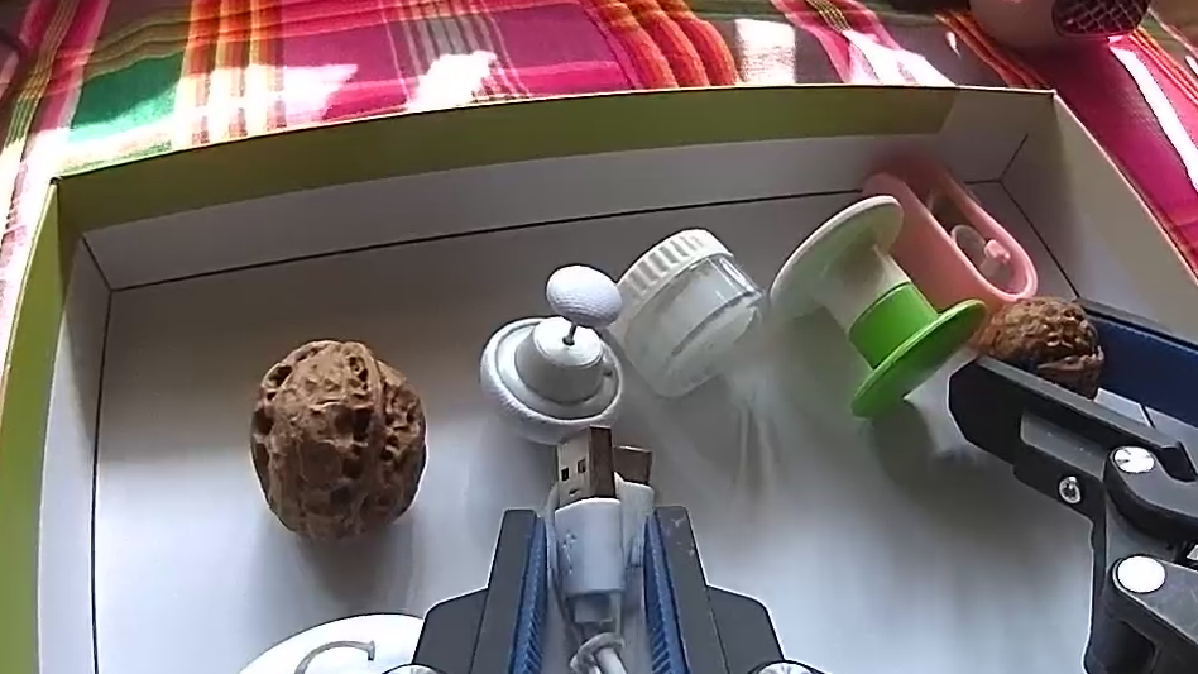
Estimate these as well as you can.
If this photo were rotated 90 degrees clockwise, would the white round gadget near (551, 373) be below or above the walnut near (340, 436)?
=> below
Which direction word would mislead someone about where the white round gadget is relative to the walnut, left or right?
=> left
